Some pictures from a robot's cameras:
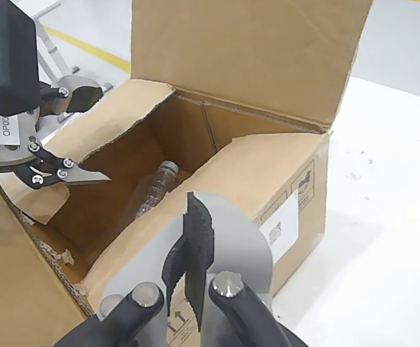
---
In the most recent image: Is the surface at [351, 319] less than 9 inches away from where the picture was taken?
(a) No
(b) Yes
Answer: a
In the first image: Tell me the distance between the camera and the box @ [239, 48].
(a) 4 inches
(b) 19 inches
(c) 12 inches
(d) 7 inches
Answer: c
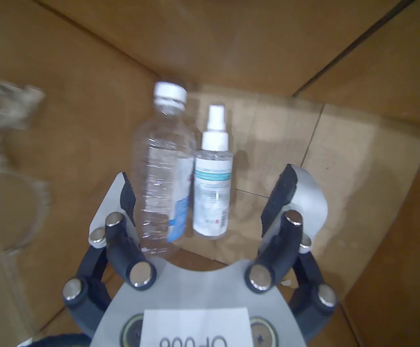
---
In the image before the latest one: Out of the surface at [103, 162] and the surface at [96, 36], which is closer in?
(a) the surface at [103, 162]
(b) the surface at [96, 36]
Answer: a
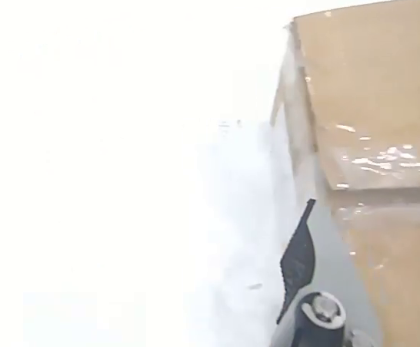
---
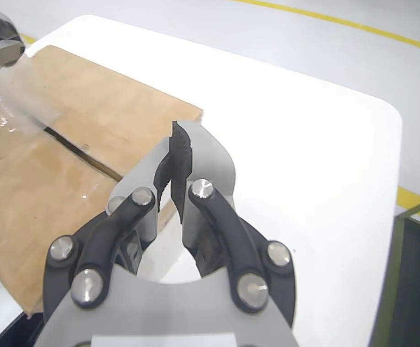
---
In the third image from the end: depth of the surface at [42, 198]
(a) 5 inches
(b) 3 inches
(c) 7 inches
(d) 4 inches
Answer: d
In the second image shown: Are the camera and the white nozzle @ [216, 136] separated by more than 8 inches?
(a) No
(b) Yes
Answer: a
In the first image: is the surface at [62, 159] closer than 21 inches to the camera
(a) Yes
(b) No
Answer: a
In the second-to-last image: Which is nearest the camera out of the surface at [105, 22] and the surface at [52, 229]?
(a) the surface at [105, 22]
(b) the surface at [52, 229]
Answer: b
